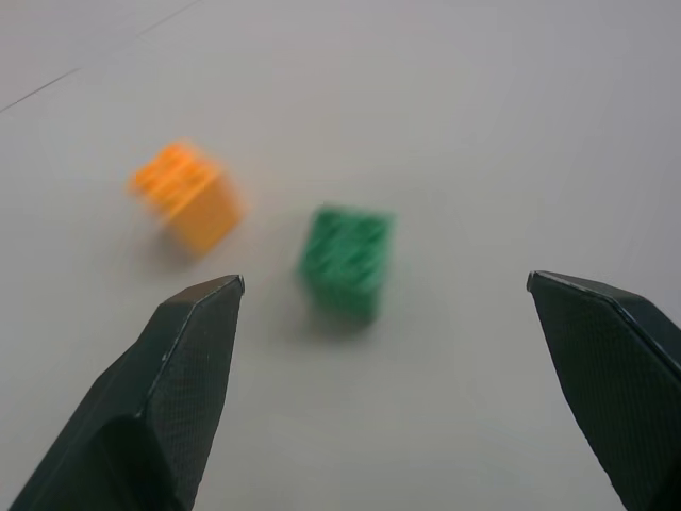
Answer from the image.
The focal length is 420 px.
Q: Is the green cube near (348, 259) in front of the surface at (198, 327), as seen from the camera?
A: no
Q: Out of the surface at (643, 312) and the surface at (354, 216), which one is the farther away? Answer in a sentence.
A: The surface at (354, 216) is deeper.
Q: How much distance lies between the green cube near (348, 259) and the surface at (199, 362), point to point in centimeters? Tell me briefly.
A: approx 9.2 cm
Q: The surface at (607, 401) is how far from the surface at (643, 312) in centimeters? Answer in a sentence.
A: My estimate is 1.7 cm.
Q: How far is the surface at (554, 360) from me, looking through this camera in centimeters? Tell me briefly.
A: 9.1 cm, roughly.
